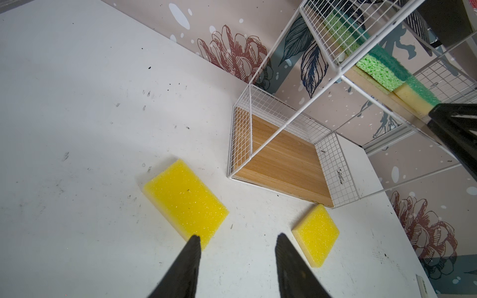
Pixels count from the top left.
Along the camera's viewing axis, the bright yellow foam sponge at [184, 200] is 0.244m out.
